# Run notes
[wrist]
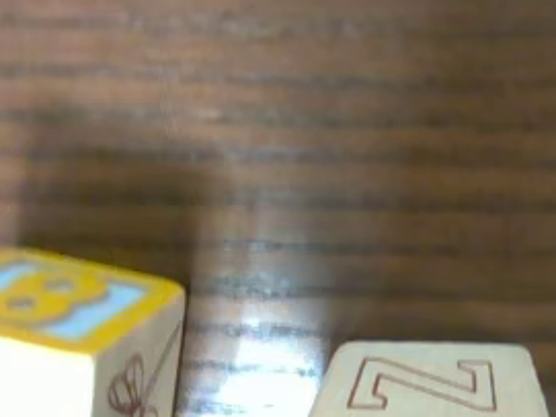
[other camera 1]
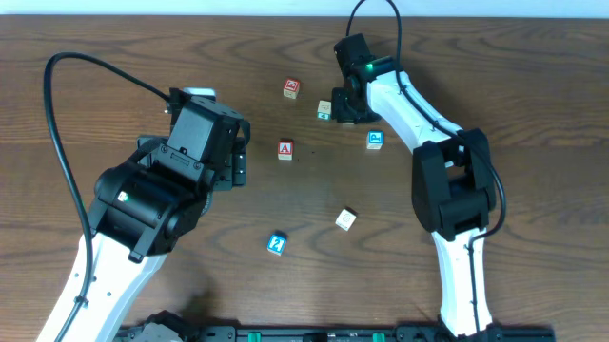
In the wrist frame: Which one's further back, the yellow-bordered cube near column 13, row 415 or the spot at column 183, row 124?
spot at column 183, row 124

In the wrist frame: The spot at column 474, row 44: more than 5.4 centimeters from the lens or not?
Yes

